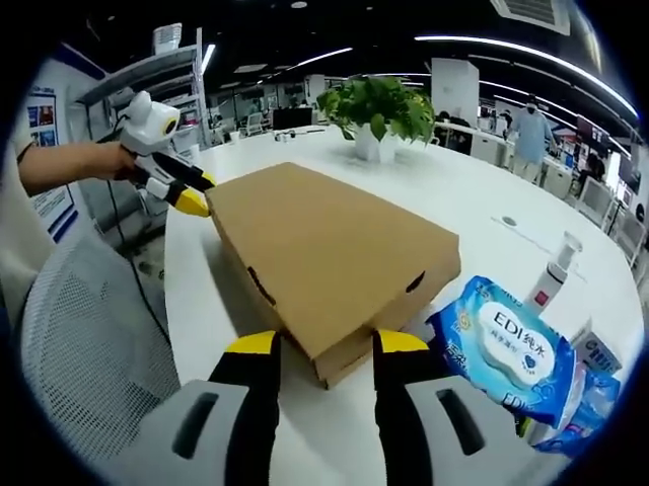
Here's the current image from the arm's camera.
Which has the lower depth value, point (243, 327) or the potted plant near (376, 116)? I'd say point (243, 327).
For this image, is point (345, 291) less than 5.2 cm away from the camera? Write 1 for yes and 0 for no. 0
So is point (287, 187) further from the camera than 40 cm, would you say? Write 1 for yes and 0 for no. 0
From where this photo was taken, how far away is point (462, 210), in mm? Roughly 378 mm.
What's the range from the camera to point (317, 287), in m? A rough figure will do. Its depth is about 0.12 m.
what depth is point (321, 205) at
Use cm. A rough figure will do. Estimated at 20 cm.
